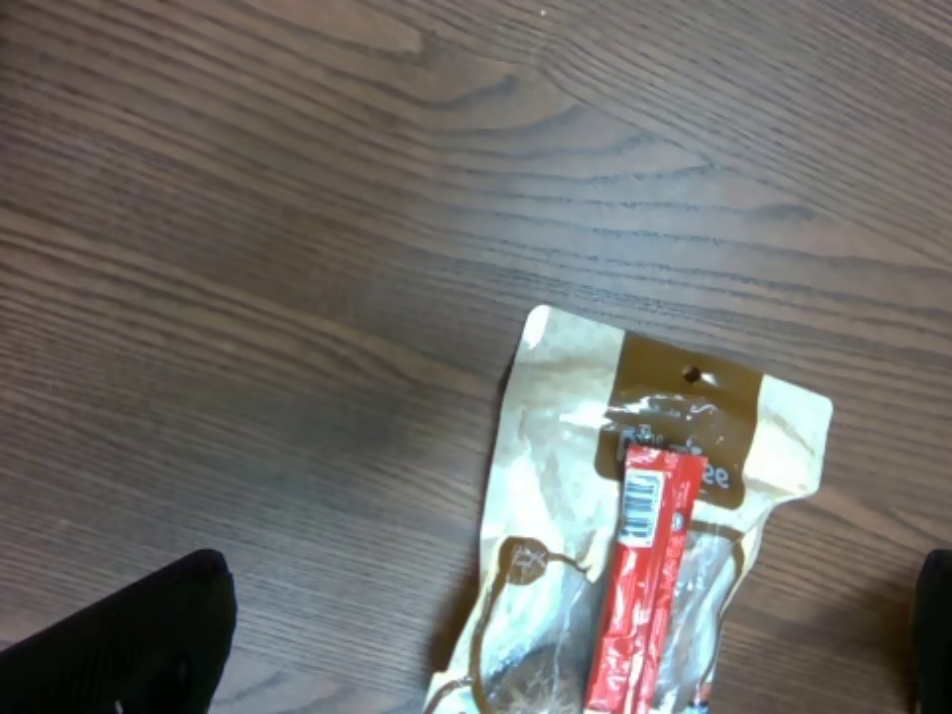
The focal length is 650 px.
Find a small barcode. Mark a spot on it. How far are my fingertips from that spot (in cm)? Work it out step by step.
Where the fingertips would meet: pixel (556, 586), depth: about 9.5 cm
Small barcode: pixel (641, 502), depth: about 26.4 cm
Forward = object depth - fingertip depth = 26.4 - 9.5 = 16.9 cm
Right of the fingertips: about 3.3 cm
Down from the fingertips: about 2.5 cm
Straight-line distance = sqrt(forward^2 + right^2 + down^2) = sqrt(16.9^2 + 3.3^2 + 2.5^2) = 17.4 cm
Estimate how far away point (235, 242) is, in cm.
25.7
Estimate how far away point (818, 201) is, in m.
0.294
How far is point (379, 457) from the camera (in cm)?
28.1
